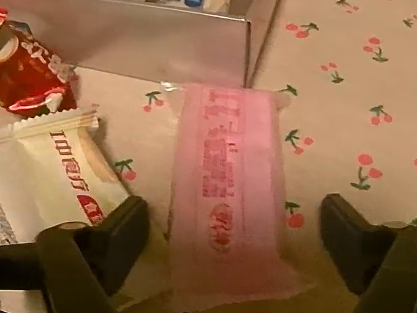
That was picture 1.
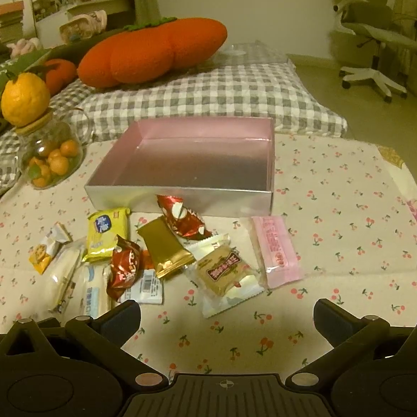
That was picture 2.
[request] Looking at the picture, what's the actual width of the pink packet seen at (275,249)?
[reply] 34 mm
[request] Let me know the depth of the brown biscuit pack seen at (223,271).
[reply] 244 mm
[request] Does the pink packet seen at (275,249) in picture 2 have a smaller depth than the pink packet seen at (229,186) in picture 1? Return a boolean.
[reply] False
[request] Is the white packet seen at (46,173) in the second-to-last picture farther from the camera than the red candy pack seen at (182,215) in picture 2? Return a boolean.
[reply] False
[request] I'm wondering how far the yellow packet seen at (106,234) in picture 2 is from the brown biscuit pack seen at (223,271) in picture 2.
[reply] 160 mm
